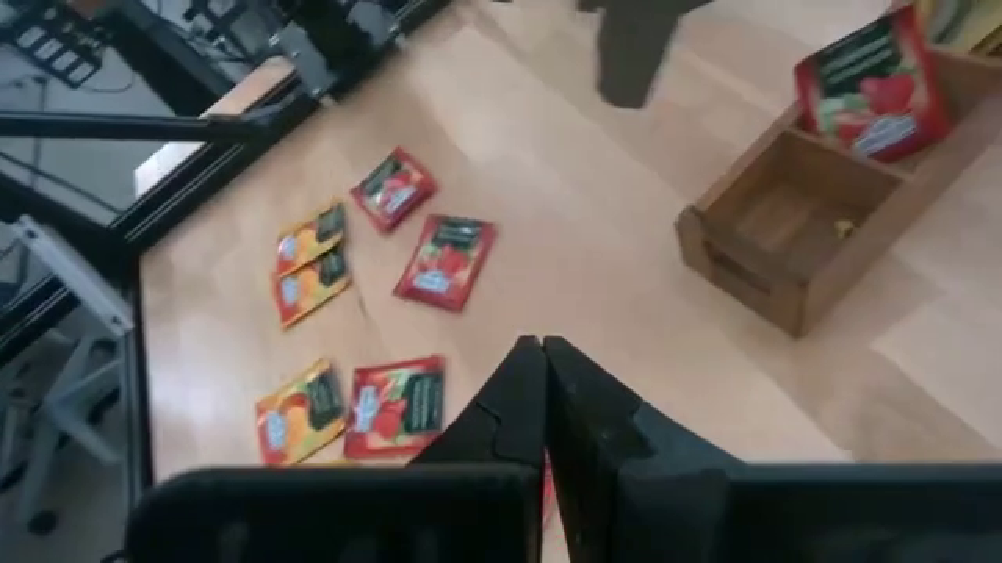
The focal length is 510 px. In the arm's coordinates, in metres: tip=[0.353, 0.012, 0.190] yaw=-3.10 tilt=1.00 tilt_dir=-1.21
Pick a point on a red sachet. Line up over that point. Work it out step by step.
Red sachet: pixel (872, 82)
Spot straight below the gripper: (687, 500)
Gap right in the image ≈ 0.139 m
Gap up in the image ≈ 0.186 m
Image right, in the arm's axes = (cos(yaw), sin(yaw)) = (cos(-3.10), sin(-3.10)) = (-0.999, -0.042)
Image up, in the arm's axes = (-sin(yaw), cos(yaw)) = (0.042, -0.999)
Move = gap right × image right + gap up × image up = 0.139 × (-0.999, -0.042) + 0.186 × (0.042, -0.999) = (-0.131, -0.192) m
Target = tip + move = (0.353, 0.012) + (-0.131, -0.192) = (0.222, -0.180) m
Length of the move = √((-0.131)² + (-0.192)²) = 0.232 m
Lined up before the move (within 0.02 m)? 0.232 ≥ 0.02, so no
